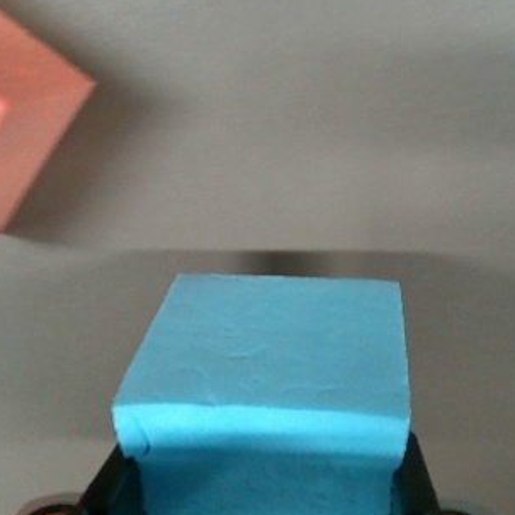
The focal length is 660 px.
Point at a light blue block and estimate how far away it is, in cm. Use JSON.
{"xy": [262, 410], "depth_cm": 13.0}
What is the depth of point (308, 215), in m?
0.216
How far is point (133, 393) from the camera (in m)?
0.134
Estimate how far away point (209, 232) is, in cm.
21.8
